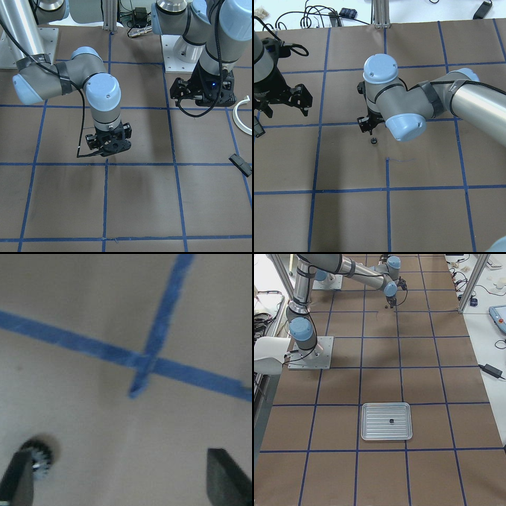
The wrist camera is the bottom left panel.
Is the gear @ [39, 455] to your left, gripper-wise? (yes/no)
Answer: yes
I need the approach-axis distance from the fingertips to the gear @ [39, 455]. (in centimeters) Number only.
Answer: 5
